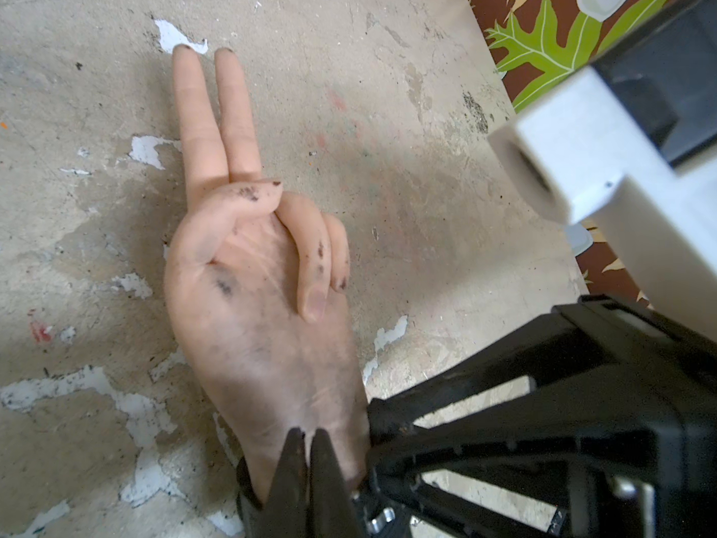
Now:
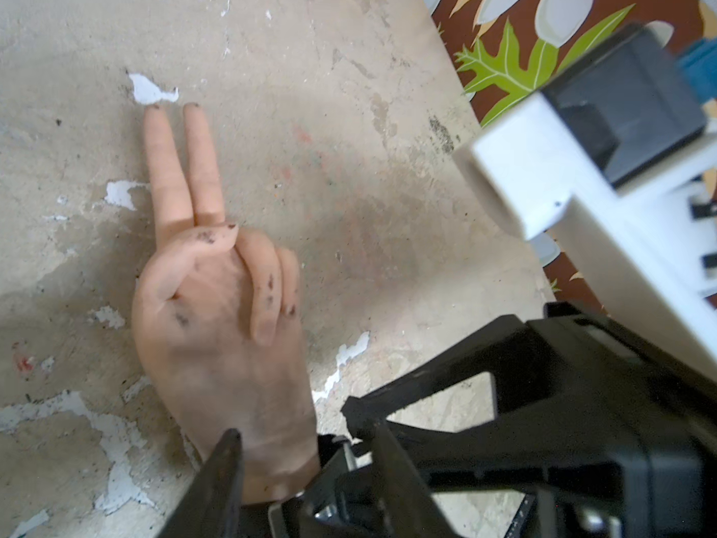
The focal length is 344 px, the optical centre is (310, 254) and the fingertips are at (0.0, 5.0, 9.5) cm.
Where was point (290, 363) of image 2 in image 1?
[340, 342]
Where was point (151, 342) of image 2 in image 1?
[190, 312]
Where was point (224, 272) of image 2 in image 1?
[264, 238]
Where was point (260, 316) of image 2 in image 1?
[310, 288]
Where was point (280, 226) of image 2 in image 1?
[315, 197]
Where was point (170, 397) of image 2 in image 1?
[210, 376]
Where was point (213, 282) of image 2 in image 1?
[253, 249]
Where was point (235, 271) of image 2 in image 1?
[277, 238]
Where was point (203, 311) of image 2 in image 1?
[245, 279]
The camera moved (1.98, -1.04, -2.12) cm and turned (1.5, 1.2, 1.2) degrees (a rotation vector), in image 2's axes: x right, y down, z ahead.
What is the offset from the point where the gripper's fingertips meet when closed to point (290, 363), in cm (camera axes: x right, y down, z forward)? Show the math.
Same point in image 1: (340, 342)
Lens distortion: small
With the camera's turn undone = (340, 342) rotated by (-1.5, -1.2, -1.2) degrees = (335, 351)
Shift in x = 335 - 290 = 45 px
Pixels from centre = 335 - 310 = 25 px
Depth = (focal length * move right - pixels from centre * move ahead) / shift = (344 * 1.98 - 25 * (-2.12)) / 45 = (681.12 - (-53)) / 45 = 734.12 / 45 = 16.3 cm
Right of the camera: about -0.9 cm
Down from the camera: about 4.8 cm
Offset = (right, down, depth) - fingertips = (-0.9, 4.8, 16.3) - (0.0, 5.0, 9.5) = (-0.9, -0.2, 6.8) cm
Between the fingers? no
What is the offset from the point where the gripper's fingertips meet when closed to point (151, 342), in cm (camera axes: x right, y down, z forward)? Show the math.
Same point in image 1: (190, 312)
Lens distortion: small
With the camera's turn undone = (190, 312) rotated by (-1.5, -1.2, -1.2) degrees = (183, 324)
Shift in x = 183 - 151 = 32 px
Pixels from centre = 183 - 310 = -127 px
Depth = (focal length * move right - pixels from centre * move ahead) / shift = (344 * 1.98 - (-127) * (-2.12)) / 32 = (681.12 - 269.24) / 32 = 411.88 / 32 = 12.9 cm
Right of the camera: about -6.0 cm
Down from the camera: about 3.1 cm
Offset = (right, down, depth) - fingertips = (-6.0, 3.1, 12.9) - (0.0, 5.0, 9.5) = (-6.0, -1.9, 3.4) cm
Between the fingers? no
